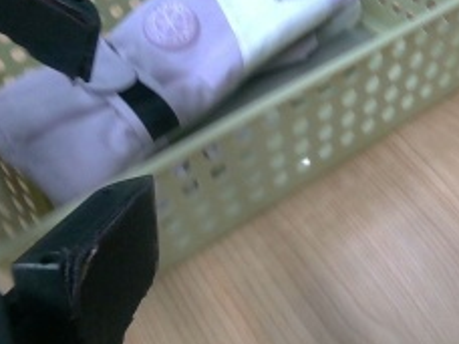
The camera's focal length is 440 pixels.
depth from camera for the round embossed badge at x=170, y=23
(in metres) -> The round embossed badge at x=170, y=23 lies at roughly 0.244 m from the camera.
Give me the width of the round embossed badge at x=170, y=23, please. (in metres) -> Edge to edge, the round embossed badge at x=170, y=23 spans 0.029 m.
Tell me the distance from the viewpoint to the basket at x=309, y=113. (in metres) -> The camera sees the basket at x=309, y=113 at a depth of 0.205 m.
What's the z-distance of the glove at x=250, y=9 from the camera? (in metres) -> The estimated depth of the glove at x=250, y=9 from the camera is 0.248 m.
